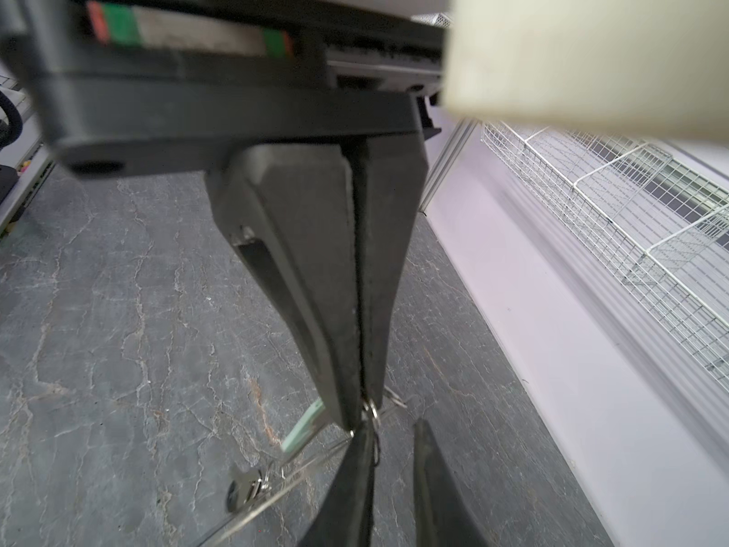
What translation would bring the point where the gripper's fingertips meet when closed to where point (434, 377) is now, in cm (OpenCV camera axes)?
(10.5, 10.4, 38.4)

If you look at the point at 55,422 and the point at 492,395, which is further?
the point at 492,395

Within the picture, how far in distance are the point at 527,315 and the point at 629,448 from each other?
23.4 centimetres

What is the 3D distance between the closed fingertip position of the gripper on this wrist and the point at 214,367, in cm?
32.2

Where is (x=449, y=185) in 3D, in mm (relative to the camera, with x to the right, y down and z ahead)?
(232, -220, 801)

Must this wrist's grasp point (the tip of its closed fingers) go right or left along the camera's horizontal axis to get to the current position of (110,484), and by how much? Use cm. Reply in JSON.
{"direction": "left", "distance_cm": 21.2}

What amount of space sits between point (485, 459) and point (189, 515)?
35.0cm

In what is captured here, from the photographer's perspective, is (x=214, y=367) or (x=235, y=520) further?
(x=214, y=367)

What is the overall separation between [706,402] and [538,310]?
243 mm

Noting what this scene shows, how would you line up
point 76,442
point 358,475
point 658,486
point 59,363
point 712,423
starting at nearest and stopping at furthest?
1. point 358,475
2. point 76,442
3. point 59,363
4. point 712,423
5. point 658,486

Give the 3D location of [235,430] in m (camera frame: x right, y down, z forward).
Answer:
(-0.129, 0.149, 0.329)

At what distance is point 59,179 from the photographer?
17.58 inches

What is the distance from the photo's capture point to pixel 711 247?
1.170ft

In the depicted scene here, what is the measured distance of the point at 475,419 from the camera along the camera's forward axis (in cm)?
45.6

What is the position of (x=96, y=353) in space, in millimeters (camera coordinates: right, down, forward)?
(-262, 74, 329)

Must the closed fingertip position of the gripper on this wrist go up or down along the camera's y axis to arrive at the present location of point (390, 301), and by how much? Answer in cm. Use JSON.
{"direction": "up", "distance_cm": 4.2}

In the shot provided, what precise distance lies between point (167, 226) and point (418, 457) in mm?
500

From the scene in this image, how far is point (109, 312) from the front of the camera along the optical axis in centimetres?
35.8

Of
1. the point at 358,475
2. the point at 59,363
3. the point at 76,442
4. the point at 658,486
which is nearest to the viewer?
the point at 358,475

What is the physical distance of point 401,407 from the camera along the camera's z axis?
1.375 feet

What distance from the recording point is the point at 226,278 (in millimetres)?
449

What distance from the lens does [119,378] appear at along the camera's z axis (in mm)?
321

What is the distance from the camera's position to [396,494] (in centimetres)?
34.5

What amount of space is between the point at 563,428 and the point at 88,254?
0.721 meters

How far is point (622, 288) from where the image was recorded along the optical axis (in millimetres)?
452

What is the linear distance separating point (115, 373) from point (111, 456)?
0.243 feet

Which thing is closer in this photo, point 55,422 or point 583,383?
point 55,422
